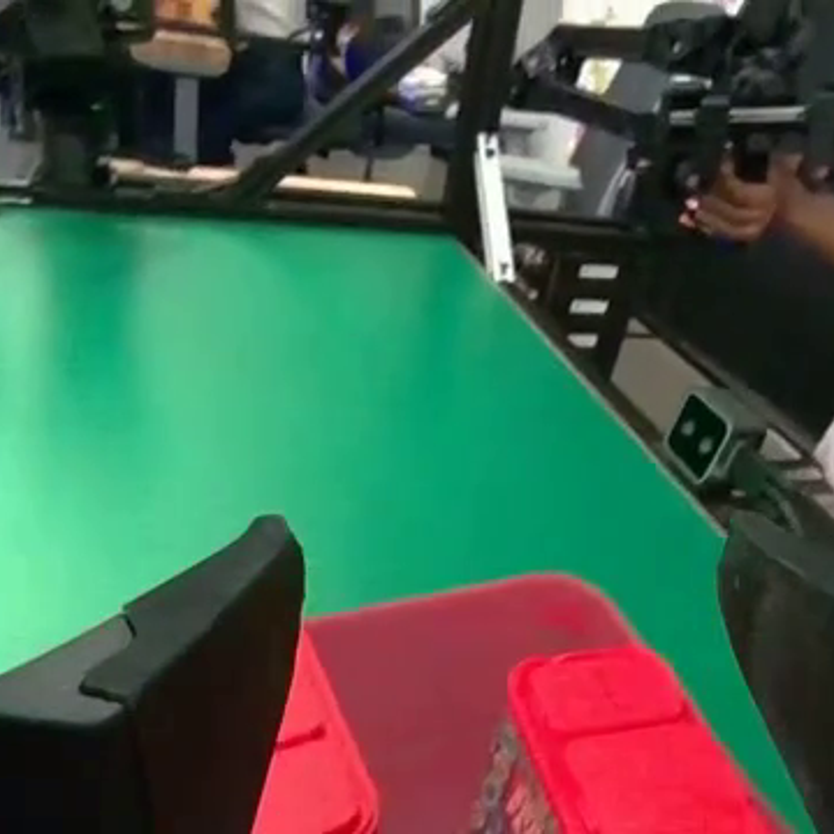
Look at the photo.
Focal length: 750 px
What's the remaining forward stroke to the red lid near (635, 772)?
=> ~3.9 cm
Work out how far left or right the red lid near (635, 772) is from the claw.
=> right by 3.5 cm
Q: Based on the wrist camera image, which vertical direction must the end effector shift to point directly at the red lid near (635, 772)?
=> down
